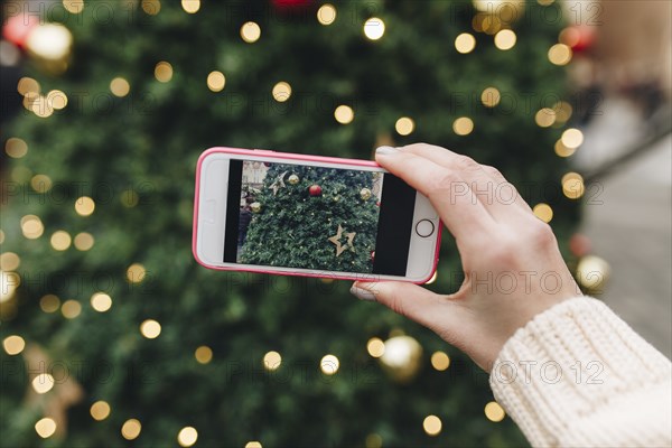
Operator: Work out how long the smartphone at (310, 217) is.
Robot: ~5.6 in.
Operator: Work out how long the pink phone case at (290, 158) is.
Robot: ~5.5 in.
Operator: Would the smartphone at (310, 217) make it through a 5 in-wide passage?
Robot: Yep.
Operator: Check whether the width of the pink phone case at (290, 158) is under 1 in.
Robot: Nope.
